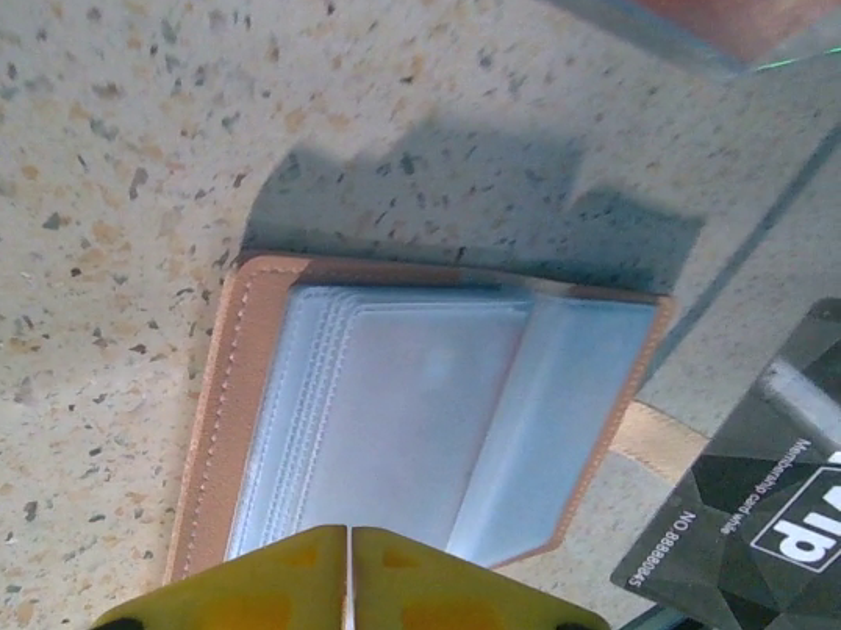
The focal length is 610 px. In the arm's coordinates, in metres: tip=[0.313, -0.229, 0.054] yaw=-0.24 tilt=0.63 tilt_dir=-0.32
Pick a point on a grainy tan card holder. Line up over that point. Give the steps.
Grainy tan card holder: pixel (266, 289)
Spot straight below the gripper: (237, 431)
Offset right in the image: about 0.008 m
Offset up in the image: about 0.029 m
Image right, in the arm's axes = (cos(yaw), sin(yaw)) = (cos(-0.24), sin(-0.24)) = (0.971, -0.238)
Image up, in the arm's axes = (-sin(yaw), cos(yaw)) = (0.238, 0.971)
Move = offset right * image right + offset up * image up = 0.008 * (0.971, -0.238) + 0.029 * (0.238, 0.971) = (0.015, 0.026) m
New position = tip + move = (0.313, -0.229) + (0.015, 0.026) = (0.328, -0.203) m
Distance to move = sqrt(0.015^2 + 0.026^2) = 0.030 m
Lined up already (within 0.02 m)? 0.030 >= 0.02, so no
